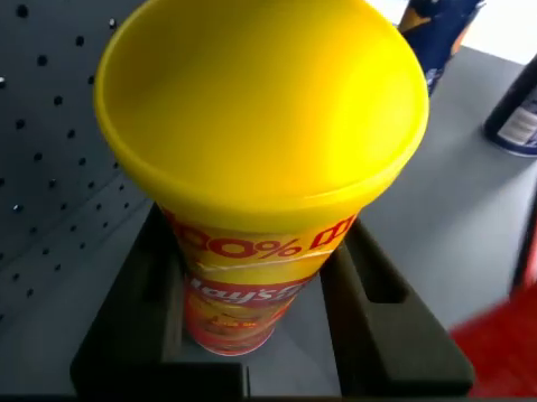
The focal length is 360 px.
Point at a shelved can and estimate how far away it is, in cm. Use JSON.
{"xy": [437, 19], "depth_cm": 33.8}
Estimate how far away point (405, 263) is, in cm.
29.3
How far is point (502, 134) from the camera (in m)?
0.372
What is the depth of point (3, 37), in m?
0.191
